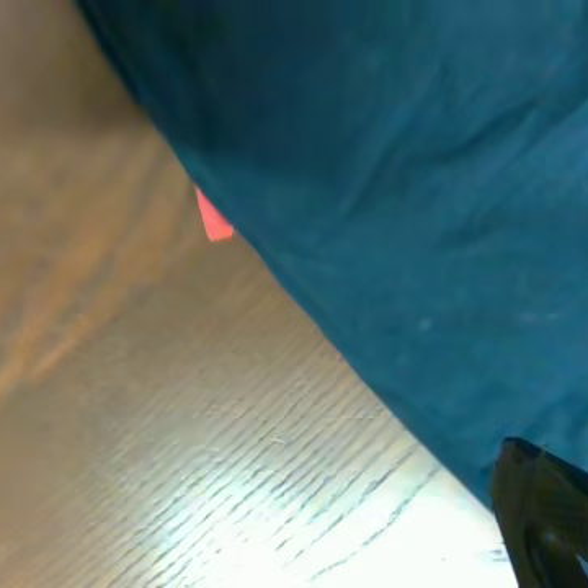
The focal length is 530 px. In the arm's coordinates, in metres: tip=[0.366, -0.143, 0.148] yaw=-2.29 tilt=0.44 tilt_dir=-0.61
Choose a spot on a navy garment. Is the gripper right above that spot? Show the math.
Navy garment: at (469, 157)
Where the gripper would land: (244, 367)
Gap right in the picture ≈ 0.101 m
Gap up in the picture ≈ 0.097 m
Picture right, in the arm's axes = (cos(yaw), sin(yaw)) = (cos(-2.29), sin(-2.29)) = (-0.659, -0.752)
Picture up, in the arm's axes = (-sin(yaw), cos(yaw)) = (0.752, -0.659)
Move = gap right * picture right + gap up * picture up = 0.101 * (-0.659, -0.752) + 0.097 * (0.752, -0.659) = (0.006, -0.140) m
Target = tip + move = (0.366, -0.143) + (0.006, -0.140) = (0.372, -0.283) m
Distance to move = sqrt(0.006^2 + (-0.140)^2) = 0.140 m
Lined up (within 0.02 m)? 0.140 >= 0.02, so no
